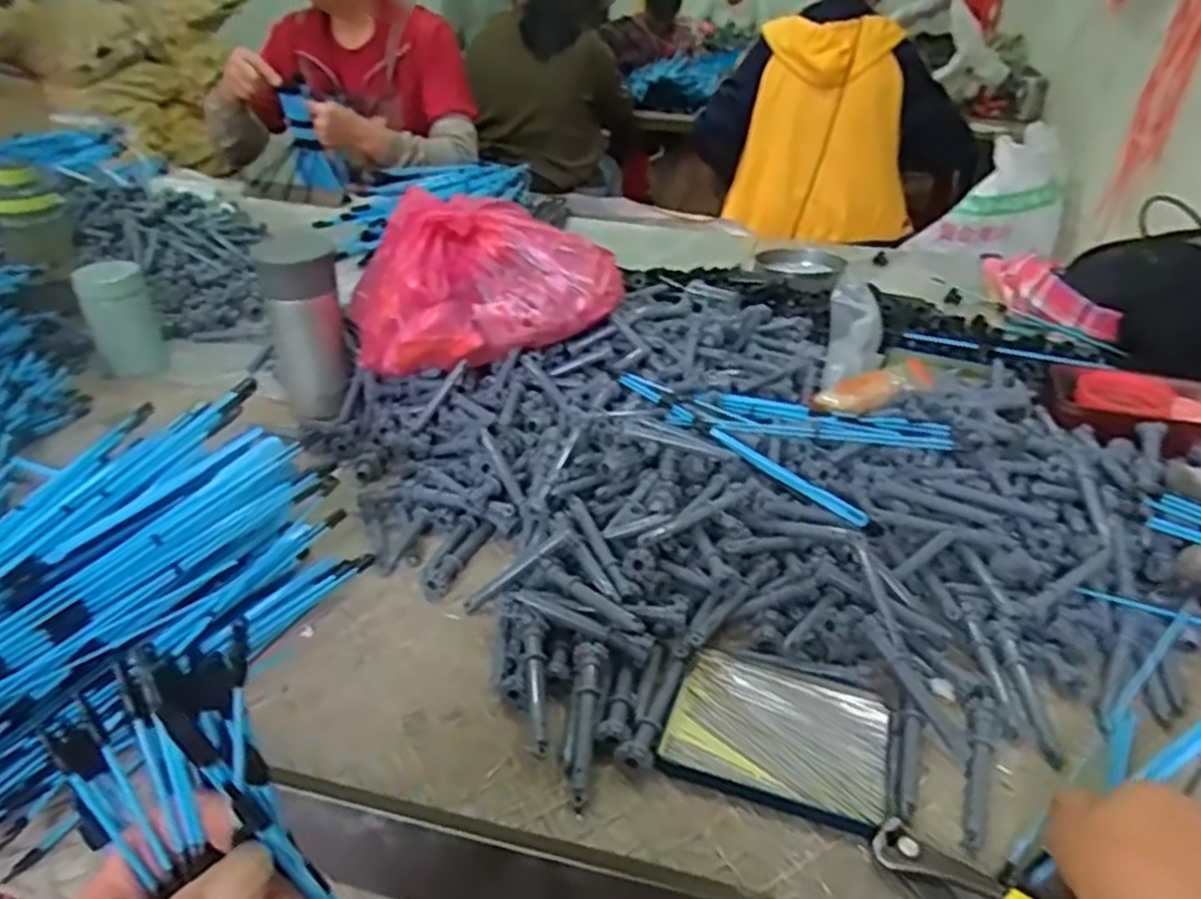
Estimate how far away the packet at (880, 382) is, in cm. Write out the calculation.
Endpoints: (814, 409), (931, 370)
Actual span ≈ 11.6 cm
Apparent span = √((931 - 814)² + (409 - 370)²) = 123 px
Focal length ≈ 770 px
Depth = focal length × actual span / apparent span = 770 × 11.6 / 123 = 72.6 cm
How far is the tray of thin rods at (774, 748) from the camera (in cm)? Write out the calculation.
Endpoints: (675, 699), (886, 765)
Actual span ≈ 13.3 cm
Apparent span = √((886 - 675)² + (765 - 699)²) = 221 px
Depth = focal length × actual span / apparent span = 770 × 13.3 / 221 = 46.3 cm
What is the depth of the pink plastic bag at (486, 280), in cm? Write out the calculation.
Endpoints: (353, 292), (624, 290)
Actual span ≈ 26.2 cm
Apparent span = √((624 - 353)² + (292 - 290)²) = 271 px
Depth = focal length × actual span / apparent span = 770 × 26.2 / 271 = 74.4 cm
